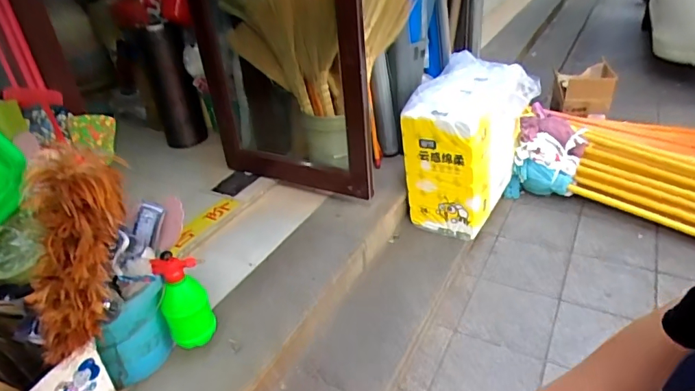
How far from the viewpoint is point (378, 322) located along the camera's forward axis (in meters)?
1.71

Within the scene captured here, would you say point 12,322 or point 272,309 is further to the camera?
point 272,309

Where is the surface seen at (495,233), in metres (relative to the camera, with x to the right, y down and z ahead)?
(0.727, 0.186, 2.291)

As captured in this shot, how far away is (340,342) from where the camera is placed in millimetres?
1589

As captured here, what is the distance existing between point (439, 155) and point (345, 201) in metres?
0.47

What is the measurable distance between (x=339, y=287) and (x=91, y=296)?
0.94 meters

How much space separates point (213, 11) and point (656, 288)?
2.15 metres

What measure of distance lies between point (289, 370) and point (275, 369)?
0.176ft

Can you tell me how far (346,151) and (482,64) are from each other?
841 millimetres

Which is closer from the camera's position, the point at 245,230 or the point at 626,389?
the point at 626,389

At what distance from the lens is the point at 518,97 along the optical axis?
81.45 inches

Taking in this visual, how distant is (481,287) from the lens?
1.94m

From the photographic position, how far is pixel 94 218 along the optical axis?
2.794ft

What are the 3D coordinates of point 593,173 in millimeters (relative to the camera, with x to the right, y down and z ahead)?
(1246, -113, 2367)

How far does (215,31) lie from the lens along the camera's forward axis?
6.150ft

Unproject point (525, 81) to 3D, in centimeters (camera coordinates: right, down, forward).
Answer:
(80.3, -51.2, 211.2)

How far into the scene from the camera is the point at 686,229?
2.15 metres

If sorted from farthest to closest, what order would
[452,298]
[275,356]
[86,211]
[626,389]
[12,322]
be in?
[452,298], [275,356], [12,322], [86,211], [626,389]

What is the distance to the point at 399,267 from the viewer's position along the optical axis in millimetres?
1961

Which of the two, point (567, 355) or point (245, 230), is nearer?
point (567, 355)

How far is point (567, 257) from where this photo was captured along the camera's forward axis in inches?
83.03

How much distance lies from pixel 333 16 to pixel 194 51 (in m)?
1.09

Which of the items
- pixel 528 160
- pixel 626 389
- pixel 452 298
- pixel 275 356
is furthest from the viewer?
pixel 528 160
